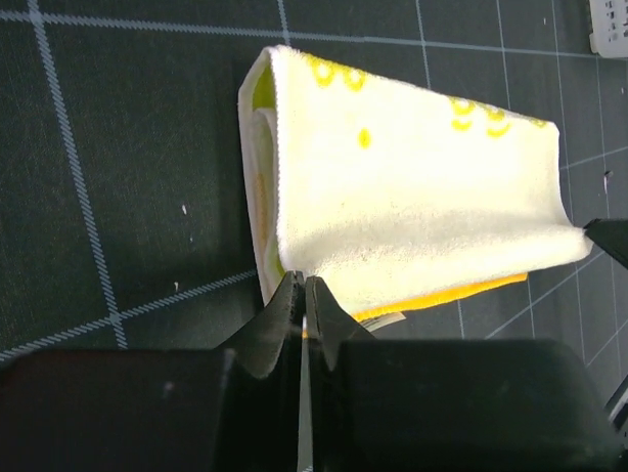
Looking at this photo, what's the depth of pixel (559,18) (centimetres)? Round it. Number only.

38

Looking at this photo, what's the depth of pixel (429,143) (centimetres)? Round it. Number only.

23

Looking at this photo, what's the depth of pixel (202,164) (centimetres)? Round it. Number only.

17

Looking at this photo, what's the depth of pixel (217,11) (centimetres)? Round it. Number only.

17

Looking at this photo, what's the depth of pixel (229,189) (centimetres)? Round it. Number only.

18

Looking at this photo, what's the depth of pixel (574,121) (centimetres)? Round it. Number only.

41

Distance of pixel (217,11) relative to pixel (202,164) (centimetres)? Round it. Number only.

7

